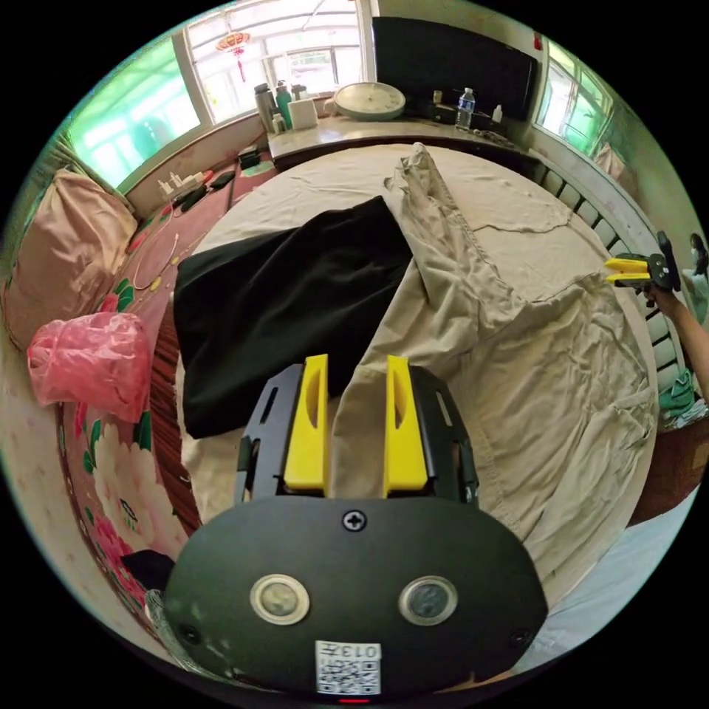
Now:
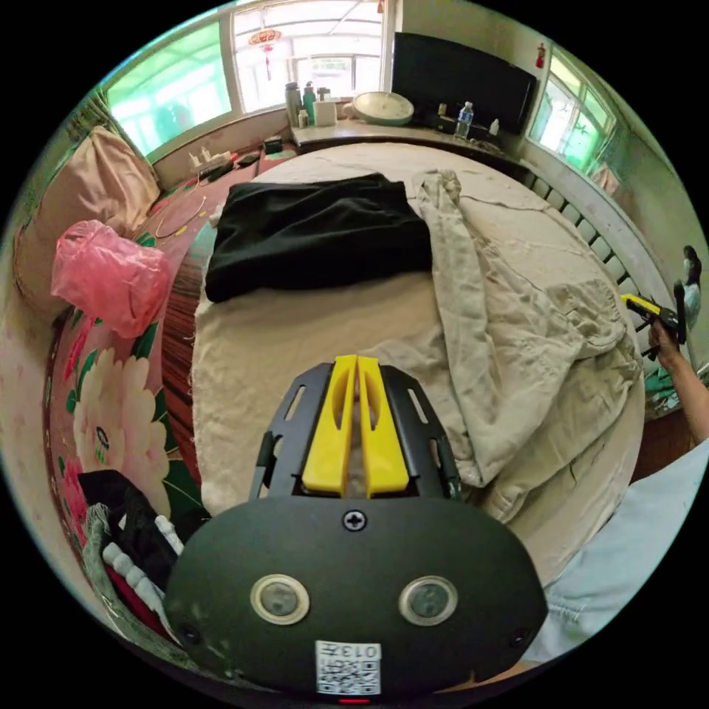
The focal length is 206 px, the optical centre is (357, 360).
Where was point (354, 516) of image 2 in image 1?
on the gripper
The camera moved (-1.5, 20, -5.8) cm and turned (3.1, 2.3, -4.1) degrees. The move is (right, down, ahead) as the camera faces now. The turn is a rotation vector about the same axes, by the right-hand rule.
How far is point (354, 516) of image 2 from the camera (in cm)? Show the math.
Match in image 1: it moves with the camera, so can't triangulate
Depth by eye: about 4.8 cm
